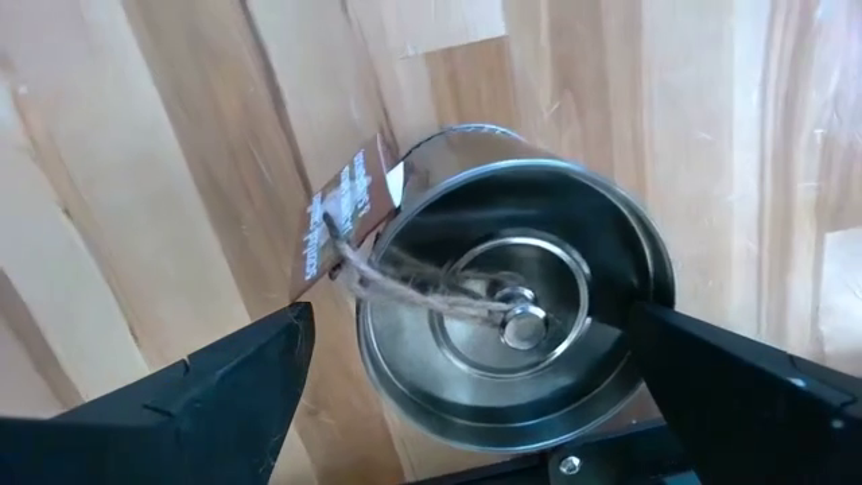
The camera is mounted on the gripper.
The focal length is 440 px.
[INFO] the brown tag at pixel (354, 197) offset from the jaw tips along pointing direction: 0.9 cm.
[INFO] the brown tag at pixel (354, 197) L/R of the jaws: Left.
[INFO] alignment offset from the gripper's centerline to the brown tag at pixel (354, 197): 3.1 cm left, 2.8 cm up.
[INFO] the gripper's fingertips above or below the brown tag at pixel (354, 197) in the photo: Below.
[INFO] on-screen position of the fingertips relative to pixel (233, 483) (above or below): Above.
